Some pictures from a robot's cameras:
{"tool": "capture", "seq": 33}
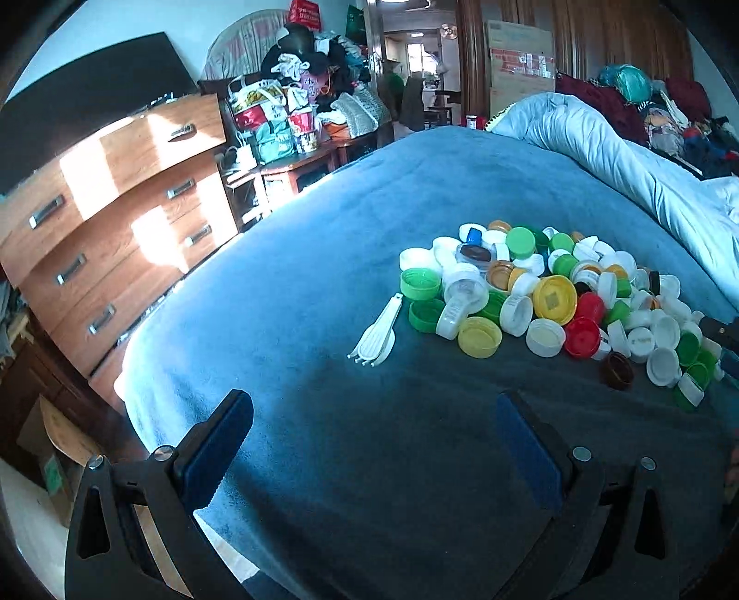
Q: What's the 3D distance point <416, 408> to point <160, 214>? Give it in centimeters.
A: Taking depth into account, point <416, 408> and point <160, 214> are 92 centimeters apart.
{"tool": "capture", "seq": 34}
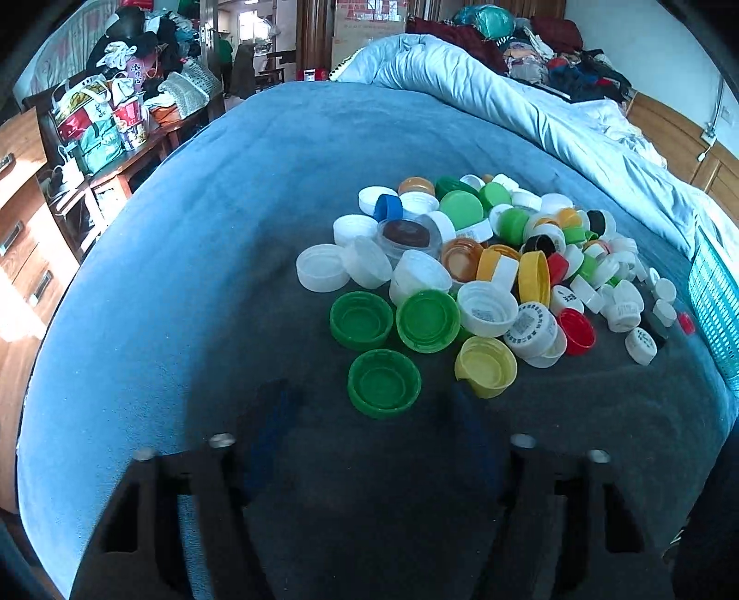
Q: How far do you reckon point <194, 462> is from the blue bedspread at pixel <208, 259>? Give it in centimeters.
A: Measured in 3D, the distance from point <194, 462> to the blue bedspread at pixel <208, 259> is 15 centimeters.
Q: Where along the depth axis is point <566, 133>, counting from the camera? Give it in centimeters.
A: Looking through the camera, point <566, 133> is about 48 centimeters away.
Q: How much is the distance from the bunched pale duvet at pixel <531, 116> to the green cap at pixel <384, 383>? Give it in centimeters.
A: Between the bunched pale duvet at pixel <531, 116> and the green cap at pixel <384, 383>, the distance is 77 centimeters.
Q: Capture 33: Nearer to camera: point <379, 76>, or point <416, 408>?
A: Looking at point <379, 76> and point <416, 408>, what sits nearer the lens is point <416, 408>.
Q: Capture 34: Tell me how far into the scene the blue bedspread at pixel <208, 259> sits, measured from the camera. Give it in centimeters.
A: From the lens, the blue bedspread at pixel <208, 259> is about 17 centimeters away.
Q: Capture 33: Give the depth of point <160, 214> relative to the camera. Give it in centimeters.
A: From the lens, point <160, 214> is about 67 centimeters away.
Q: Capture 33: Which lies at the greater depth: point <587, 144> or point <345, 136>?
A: Of the pair point <587, 144> and point <345, 136>, the one farther out is point <345, 136>.
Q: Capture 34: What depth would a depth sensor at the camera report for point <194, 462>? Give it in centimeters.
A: The distance from the camera to point <194, 462> is 6 centimeters.
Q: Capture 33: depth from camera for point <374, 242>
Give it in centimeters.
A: Measured from the camera, point <374, 242> is 30 centimeters away.
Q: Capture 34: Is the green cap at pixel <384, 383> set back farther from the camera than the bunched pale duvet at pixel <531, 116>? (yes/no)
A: no
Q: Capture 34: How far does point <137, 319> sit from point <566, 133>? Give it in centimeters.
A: The segment joining point <566, 133> and point <137, 319> has a length of 85 centimeters.
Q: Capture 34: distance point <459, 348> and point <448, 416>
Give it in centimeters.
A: Point <448, 416> lies at a distance from point <459, 348> of about 4 centimeters.
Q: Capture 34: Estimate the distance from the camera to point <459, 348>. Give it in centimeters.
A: The photo places point <459, 348> at a depth of 14 centimeters.
